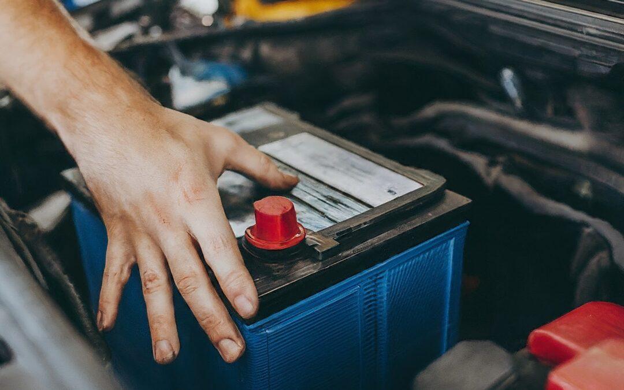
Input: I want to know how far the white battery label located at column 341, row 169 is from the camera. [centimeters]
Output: 63.1 cm
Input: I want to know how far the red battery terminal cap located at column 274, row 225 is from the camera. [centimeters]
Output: 52.6 cm
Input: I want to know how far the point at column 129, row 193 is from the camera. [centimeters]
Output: 52.9 cm
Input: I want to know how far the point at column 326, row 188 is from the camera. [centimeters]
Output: 61.0 cm
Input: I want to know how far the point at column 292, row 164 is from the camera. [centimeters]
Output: 64.4 cm
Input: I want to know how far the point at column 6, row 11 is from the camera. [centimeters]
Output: 57.5 cm
